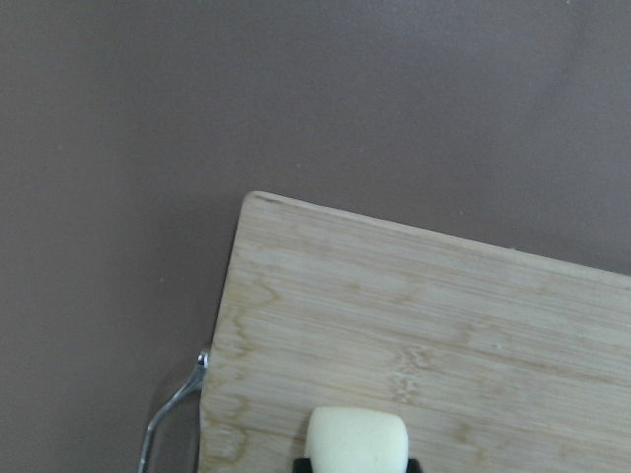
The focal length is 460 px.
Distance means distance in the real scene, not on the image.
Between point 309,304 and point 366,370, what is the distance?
3.2cm

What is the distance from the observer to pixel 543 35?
0.577ft

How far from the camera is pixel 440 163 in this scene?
179 mm

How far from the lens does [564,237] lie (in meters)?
0.183

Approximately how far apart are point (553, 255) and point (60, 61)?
0.207m

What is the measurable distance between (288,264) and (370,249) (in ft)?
0.098

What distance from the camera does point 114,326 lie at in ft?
0.601

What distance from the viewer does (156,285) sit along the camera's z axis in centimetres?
18.2

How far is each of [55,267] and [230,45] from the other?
0.111 meters

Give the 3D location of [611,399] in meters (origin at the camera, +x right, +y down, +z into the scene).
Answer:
(0.110, 0.062, 0.170)

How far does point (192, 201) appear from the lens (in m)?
0.179

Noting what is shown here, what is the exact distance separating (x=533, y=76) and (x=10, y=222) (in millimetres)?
212

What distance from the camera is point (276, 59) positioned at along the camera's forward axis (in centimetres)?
17.4

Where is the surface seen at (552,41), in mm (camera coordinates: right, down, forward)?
(91, -75, 176)

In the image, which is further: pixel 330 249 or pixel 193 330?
pixel 193 330

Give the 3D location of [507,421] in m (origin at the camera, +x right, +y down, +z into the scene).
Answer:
(0.071, 0.069, 0.170)

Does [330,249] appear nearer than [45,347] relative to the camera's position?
Yes

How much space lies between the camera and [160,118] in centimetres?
17.6

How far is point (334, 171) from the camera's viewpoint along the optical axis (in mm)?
179
